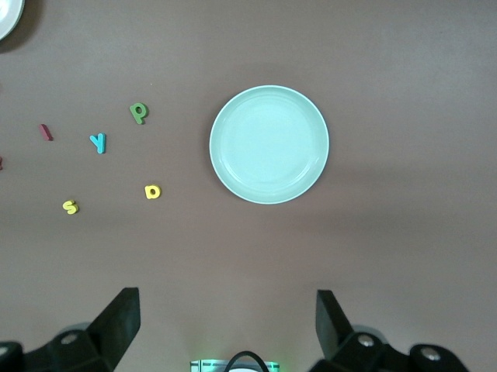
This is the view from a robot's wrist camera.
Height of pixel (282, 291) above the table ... 0.00 m
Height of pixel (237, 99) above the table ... 0.02 m
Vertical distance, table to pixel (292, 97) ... 0.02 m
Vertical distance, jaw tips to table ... 0.38 m
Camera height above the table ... 0.52 m
